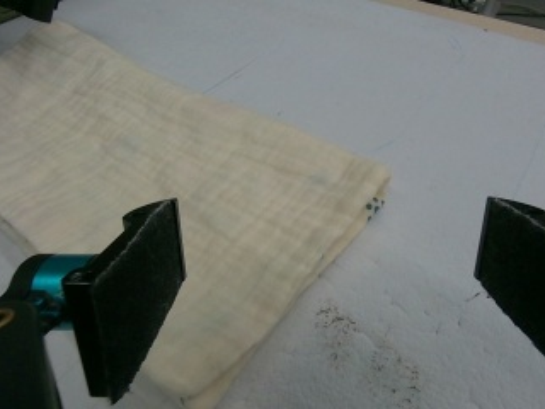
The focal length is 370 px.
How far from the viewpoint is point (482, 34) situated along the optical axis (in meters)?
0.294

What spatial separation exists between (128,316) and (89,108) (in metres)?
0.231

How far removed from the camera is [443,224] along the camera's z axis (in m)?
0.180

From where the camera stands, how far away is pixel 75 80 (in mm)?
287

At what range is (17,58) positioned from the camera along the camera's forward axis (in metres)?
0.303

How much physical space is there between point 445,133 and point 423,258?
94 millimetres

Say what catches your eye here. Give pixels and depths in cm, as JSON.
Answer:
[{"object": "cloth", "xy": [143, 171], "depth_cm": 21.9}]

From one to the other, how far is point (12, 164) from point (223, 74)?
15.1cm

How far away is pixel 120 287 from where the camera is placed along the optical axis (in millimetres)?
73

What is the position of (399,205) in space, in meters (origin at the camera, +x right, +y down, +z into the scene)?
(0.066, 0.000, 0.189)

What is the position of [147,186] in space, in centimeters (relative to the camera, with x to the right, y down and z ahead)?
(-7.0, -1.0, 21.0)

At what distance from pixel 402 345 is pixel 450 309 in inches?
1.07

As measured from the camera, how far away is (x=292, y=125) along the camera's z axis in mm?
236

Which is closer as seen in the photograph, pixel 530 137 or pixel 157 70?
pixel 530 137

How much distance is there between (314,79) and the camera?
0.882 ft

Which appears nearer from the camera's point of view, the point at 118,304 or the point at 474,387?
the point at 118,304

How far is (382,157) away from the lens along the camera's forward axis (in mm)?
212

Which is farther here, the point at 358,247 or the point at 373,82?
the point at 373,82
